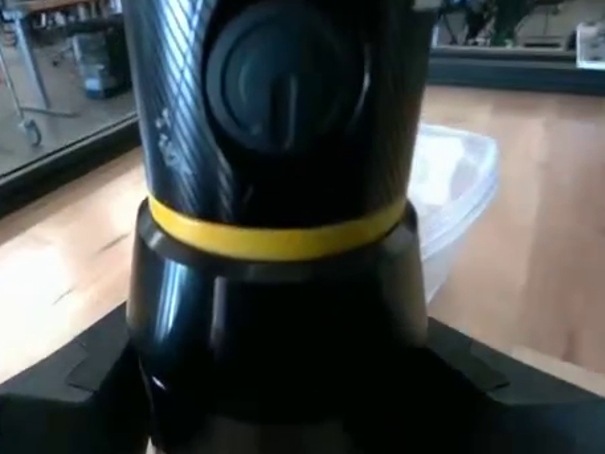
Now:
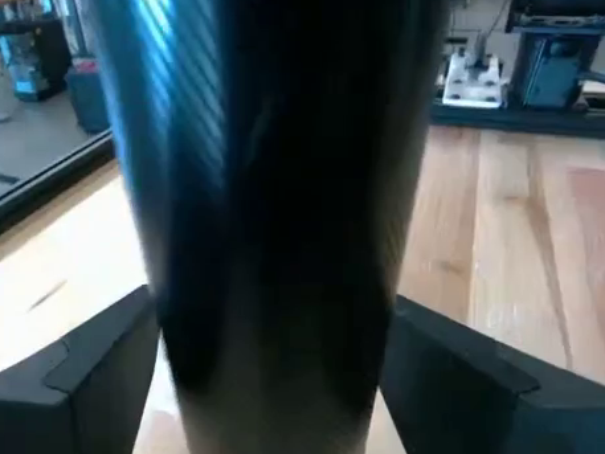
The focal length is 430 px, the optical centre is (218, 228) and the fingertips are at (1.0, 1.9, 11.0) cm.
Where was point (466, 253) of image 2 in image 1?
out of view
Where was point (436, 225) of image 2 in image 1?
[587, 191]
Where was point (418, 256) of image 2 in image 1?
[576, 221]
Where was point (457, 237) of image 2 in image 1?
out of view
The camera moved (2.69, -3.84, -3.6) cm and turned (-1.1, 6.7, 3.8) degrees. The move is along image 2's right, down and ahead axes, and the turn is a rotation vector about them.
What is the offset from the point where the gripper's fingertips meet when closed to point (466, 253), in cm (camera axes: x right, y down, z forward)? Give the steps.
In image 1: out of view, so can't triangulate
Depth by eye ≈ 28.3 cm
Right of the camera ≈ 16.5 cm
Down from the camera ≈ 1.7 cm
Offset = (right, down, depth) - fingertips = (16.5, 1.7, 28.3) - (1.0, 1.9, 11.0) = (15.5, -0.2, 17.3) cm
Would closing now pinch that exact spot? no
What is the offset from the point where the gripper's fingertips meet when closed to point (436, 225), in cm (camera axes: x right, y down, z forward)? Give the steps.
In image 1: (587, 191)
Lens distortion: small
Corrected for the turn = (587, 191) rotated by (1.1, -6.7, -3.8) degrees = (505, 165)
Parallax in x = 505 - 436 = 69 px
Pixels from centre = 505 - 218 = 287 px
Depth = (focal length × move right - pixels from centre × move ahead) / parallax = (430 × 2.69 - 287 × (-3.6)) / 69 = (1156.7 - (-1033.2)) / 69 = 2189.9 / 69 = 31.7 cm
Right of the camera = (x - centre x) × depth / focal length = (436 - 218) × 31.7 / 430 = 16.1 cm
Down from the camera = (y - centre y) × depth / focal length = (225 - 228) × 31.7 / 430 = -0.2 cm
Offset = (right, down, depth) - fingertips = (16.1, -0.2, 31.7) - (1.0, 1.9, 11.0) = (15.1, -2.1, 20.7) cm
Would closing now pinch that exact spot? no
